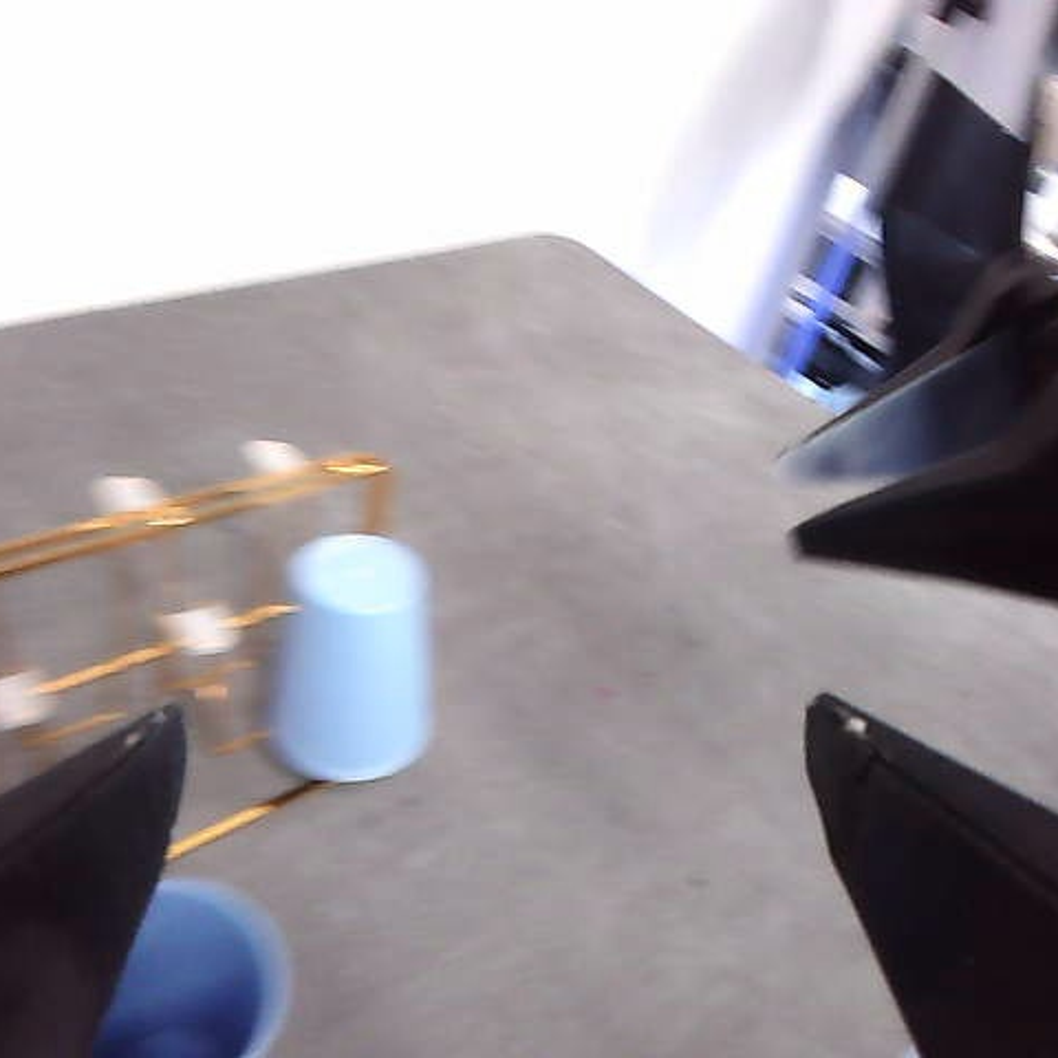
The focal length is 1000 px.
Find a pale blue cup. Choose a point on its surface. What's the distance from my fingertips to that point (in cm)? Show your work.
Where the fingertips would meet: pixel (496, 732), depth ≈ 13.3 cm
Pale blue cup: pixel (351, 704), depth ≈ 49.6 cm
Forward = object depth − fingertip depth = 49.6 − 13.3 = 36.3 cm
Right of the fingertips ≈ -7.2 cm
Down from the fingertips ≈ 5.9 cm
Distance = √(forward² + right² + down²) = √(36.3² + (-7.2)² + 5.9²) = 37.5 cm
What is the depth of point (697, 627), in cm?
72.8
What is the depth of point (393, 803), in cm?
56.1
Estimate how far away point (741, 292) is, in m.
1.482
